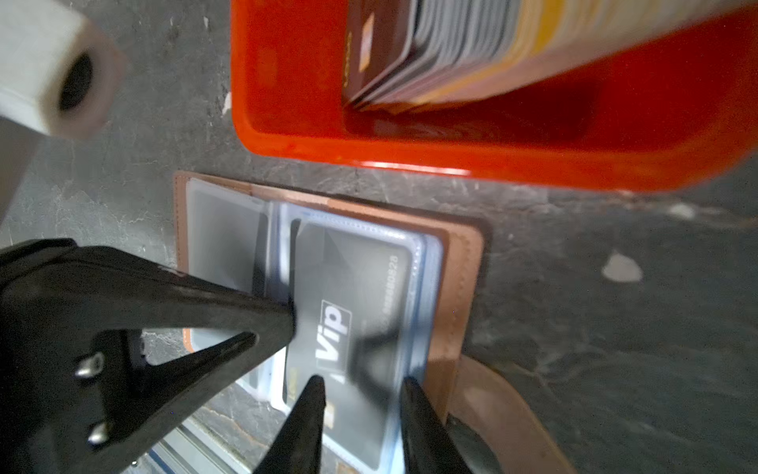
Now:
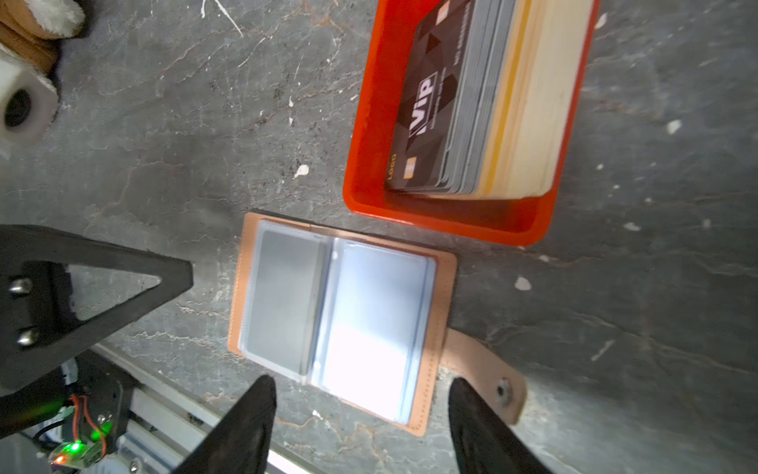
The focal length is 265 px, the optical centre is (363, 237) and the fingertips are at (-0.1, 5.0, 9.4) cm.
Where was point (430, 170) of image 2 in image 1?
[392, 26]
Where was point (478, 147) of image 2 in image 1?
out of view
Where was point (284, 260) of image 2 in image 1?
[220, 240]
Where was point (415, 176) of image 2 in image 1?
[373, 57]
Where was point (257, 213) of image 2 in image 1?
[186, 172]
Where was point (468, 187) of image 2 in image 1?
[487, 37]
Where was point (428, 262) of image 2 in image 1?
[428, 243]
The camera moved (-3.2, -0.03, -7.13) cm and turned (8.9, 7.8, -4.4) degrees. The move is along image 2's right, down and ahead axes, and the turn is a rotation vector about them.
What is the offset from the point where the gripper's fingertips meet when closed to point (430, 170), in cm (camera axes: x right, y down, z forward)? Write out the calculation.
Same point in image 1: (392, 26)
Lens distortion: small
With the camera's turn undone = (392, 26) rotated by (-8.9, -7.8, 4.4) degrees = (368, 89)
Parallax in y = 89 − 170 = -81 px
Pixels from centre = 89 − 237 = -148 px
Depth = (focal length × move down − pixels from centre × move ahead) ÷ parallax = (265 × (-0.03) − (-148) × (-7.13)) ÷ (-81) = (-7.95 − 1055.24) ÷ (-81) = -1063.19 ÷ (-81) = 13.1 cm
Right of the camera = (x − centre x) × depth ÷ focal length = (430 − 363) × 13.1 ÷ 265 = 3.3 cm
Down from the camera = (y − centre y) × depth ÷ focal length = (170 − 237) × 13.1 ÷ 265 = -3.3 cm
From the fingertips = (right, down, depth) − fingertips = (3.3, -3.3, 13.1) − (-0.1, 5.0, 9.4) = (3.4, -8.3, 3.7) cm
Between the fingers? no
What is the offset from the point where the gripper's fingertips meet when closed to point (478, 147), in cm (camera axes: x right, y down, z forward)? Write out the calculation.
Same point in image 1: out of view, so can't triangulate
Estimated depth ≈ 12.0 cm
Right of the camera ≈ 5.2 cm
Down from the camera ≈ -3.9 cm
From the fingertips = (right, down, depth) − fingertips = (5.2, -3.9, 12.0) − (-0.1, 5.0, 9.4) = (5.3, -8.9, 2.6) cm
Between the fingers? no
